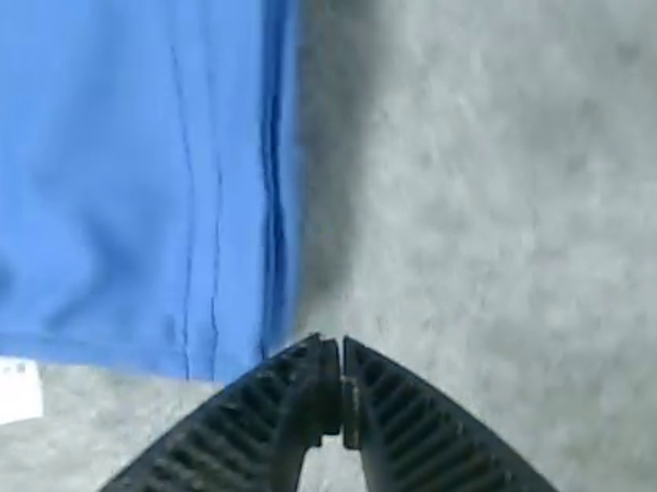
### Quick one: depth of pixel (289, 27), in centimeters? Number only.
15.5

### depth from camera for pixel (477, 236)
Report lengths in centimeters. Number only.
17.1

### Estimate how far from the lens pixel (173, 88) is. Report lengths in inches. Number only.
6.4

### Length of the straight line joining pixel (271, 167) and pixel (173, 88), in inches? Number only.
1.1

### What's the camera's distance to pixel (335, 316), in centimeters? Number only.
18.4

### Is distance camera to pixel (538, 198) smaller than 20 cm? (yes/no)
Yes

